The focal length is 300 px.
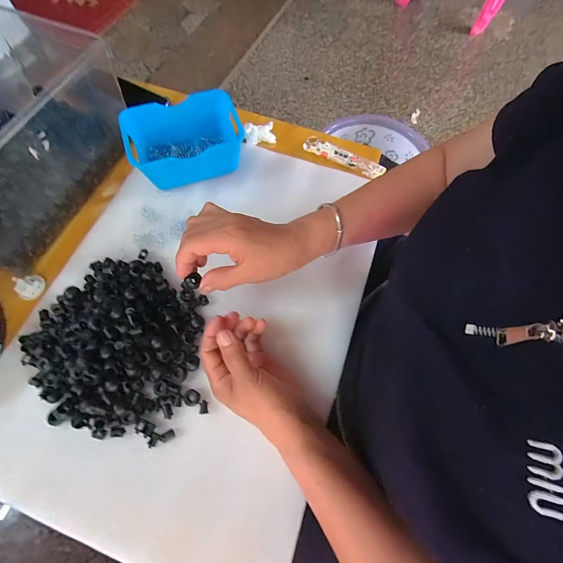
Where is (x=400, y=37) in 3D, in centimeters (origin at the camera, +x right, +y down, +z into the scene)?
(54.7, -111.8, 139.1)

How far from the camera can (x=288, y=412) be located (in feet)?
0.953

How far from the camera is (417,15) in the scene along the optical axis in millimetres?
1454

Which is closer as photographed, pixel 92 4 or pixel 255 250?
pixel 255 250

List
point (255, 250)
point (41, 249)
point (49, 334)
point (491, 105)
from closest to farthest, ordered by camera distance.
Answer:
point (255, 250) < point (49, 334) < point (41, 249) < point (491, 105)

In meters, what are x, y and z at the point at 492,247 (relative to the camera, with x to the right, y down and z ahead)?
(0.225, -0.037, 0.325)

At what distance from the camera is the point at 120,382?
32.5cm

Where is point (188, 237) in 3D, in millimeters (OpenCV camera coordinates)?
(-87, -42, 286)

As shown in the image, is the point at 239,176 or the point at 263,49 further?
the point at 263,49

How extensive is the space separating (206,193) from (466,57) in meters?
1.580

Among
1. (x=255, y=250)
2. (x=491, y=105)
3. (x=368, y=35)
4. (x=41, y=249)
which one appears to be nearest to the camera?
(x=255, y=250)

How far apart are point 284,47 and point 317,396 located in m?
1.484

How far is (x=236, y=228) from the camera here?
27.9 centimetres

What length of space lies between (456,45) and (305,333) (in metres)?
1.718

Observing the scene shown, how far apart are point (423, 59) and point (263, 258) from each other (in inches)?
62.54

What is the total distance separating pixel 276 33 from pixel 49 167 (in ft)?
4.328

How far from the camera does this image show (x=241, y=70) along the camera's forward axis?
1.240 m

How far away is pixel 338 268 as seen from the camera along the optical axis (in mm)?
395

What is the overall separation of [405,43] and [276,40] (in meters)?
0.587

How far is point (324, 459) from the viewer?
0.281 m

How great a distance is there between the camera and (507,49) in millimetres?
1412

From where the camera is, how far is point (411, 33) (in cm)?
139.8

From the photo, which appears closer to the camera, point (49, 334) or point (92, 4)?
point (49, 334)
